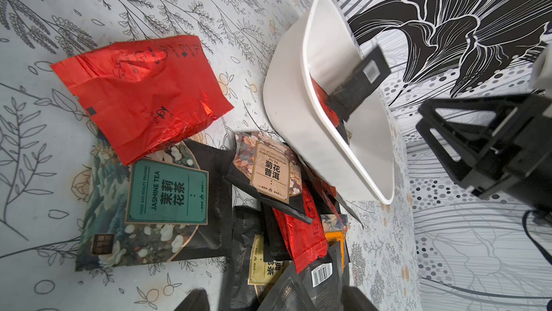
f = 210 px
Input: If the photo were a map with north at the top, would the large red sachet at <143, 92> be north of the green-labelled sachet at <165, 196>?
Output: yes
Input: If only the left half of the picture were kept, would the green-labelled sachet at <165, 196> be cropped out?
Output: no
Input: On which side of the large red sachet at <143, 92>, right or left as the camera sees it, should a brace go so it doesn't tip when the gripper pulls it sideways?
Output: right
